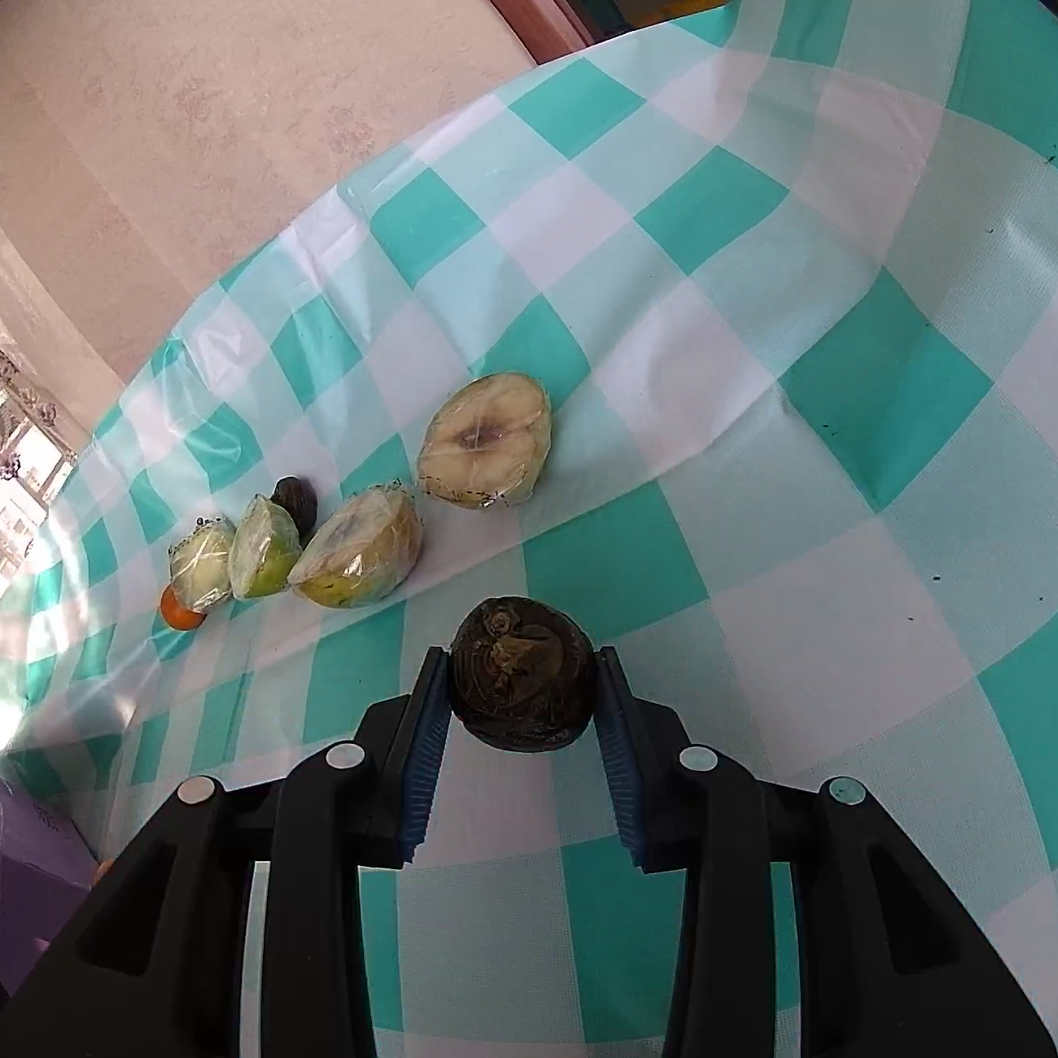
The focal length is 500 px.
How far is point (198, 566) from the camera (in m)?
0.298
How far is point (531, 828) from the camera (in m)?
0.119
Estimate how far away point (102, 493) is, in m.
0.352
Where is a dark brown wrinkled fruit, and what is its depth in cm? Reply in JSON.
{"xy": [523, 684], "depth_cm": 10.7}
